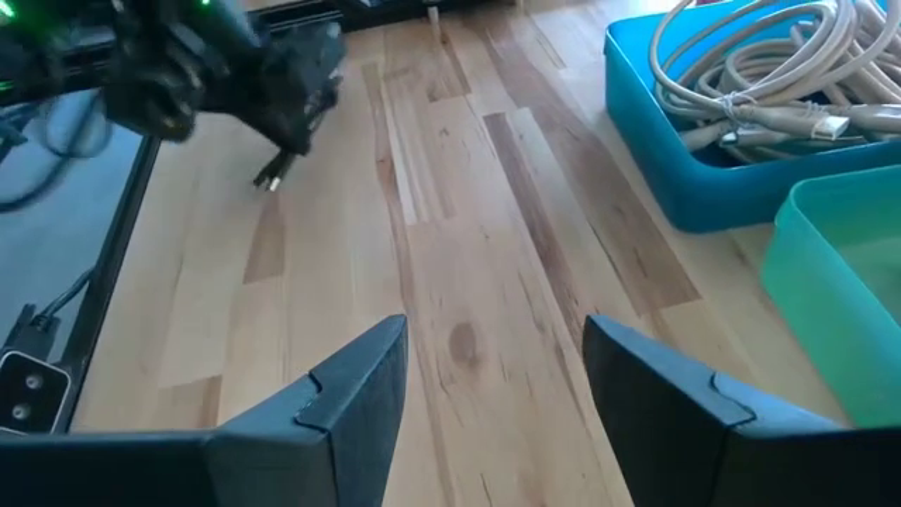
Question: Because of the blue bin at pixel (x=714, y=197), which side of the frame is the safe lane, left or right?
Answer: Left.

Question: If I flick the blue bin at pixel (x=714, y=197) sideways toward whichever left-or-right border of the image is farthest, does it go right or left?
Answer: Left.

